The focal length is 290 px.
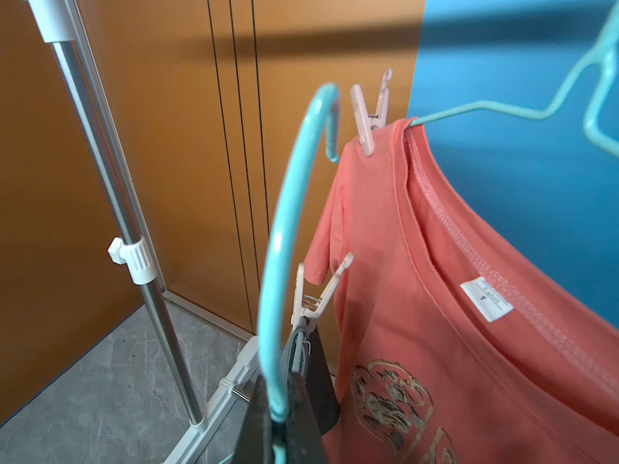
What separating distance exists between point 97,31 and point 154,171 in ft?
0.822

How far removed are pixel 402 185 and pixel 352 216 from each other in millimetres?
104

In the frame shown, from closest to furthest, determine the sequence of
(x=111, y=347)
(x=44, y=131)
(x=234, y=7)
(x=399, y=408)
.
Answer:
(x=399, y=408) < (x=234, y=7) < (x=44, y=131) < (x=111, y=347)

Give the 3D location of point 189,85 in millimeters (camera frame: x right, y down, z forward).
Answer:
(-195, -221, 450)

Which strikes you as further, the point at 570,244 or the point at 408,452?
the point at 570,244

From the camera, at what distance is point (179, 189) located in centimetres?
59.2

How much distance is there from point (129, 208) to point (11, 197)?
0.401 m

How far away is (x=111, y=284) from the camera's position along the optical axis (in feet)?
2.324

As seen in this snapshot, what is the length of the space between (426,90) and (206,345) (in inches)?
25.58

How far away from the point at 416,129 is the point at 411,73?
0.543 ft

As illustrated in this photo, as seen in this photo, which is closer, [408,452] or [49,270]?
[408,452]

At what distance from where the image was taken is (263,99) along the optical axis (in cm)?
40.8

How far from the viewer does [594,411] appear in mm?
116

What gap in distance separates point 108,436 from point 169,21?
2.234 ft

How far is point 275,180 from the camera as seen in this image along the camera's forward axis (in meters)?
0.469

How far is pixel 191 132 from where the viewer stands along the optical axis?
1.631 feet

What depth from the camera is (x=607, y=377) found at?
0.369ft

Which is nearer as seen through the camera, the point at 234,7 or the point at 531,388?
the point at 531,388

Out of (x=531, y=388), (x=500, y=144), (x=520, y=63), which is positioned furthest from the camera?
(x=500, y=144)

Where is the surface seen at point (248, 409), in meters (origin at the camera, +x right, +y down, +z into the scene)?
(-0.016, 0.044, 0.078)

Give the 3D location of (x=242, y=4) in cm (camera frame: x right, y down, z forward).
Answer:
(-8.6, -27.0, 35.7)

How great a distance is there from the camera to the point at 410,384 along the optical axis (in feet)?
0.792

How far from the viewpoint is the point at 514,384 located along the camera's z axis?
14.4cm
